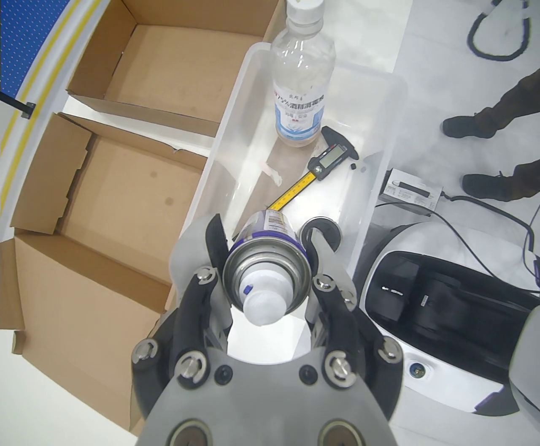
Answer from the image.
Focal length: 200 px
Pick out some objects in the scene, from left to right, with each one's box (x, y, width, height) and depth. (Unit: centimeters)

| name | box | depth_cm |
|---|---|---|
| brown cardboard box | [0, 115, 206, 314] | 35.3 |
| brown cardboard box | [68, 0, 217, 136] | 35.7 |
| clear plastic bin | [185, 43, 222, 232] | 27.8 |
| clear plastic bottle | [271, 0, 64, 147] | 17.9 |
| black shoe | [442, 116, 54, 23] | 92.2 |

